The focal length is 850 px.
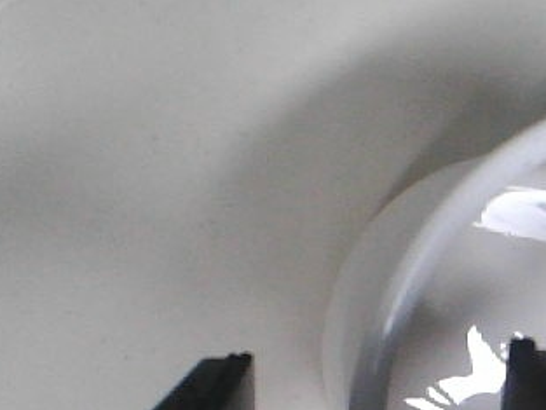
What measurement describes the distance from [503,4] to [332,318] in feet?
0.273

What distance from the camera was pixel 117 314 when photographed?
7.62 inches

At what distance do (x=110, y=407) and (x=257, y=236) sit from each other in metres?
0.049

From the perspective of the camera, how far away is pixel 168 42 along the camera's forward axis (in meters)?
0.194

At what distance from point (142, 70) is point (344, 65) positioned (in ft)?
0.147

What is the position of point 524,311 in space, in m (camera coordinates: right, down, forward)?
(0.058, 0.025, 0.193)

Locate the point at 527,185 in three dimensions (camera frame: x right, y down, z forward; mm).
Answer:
(58, -4, 190)

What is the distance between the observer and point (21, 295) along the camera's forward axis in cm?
19.3

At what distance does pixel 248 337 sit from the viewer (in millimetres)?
194

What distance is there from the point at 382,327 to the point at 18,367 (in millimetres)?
109

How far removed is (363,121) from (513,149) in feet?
0.273

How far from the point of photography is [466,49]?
19.5cm

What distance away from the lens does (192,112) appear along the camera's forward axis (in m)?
0.194

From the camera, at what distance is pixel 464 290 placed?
0.193m

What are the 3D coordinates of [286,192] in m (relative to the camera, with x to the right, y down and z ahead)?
(0.003, -0.003, 0.194)

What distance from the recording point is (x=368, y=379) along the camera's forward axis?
0.110 meters

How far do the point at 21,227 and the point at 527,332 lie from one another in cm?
11.5

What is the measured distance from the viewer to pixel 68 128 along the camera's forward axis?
0.194 metres
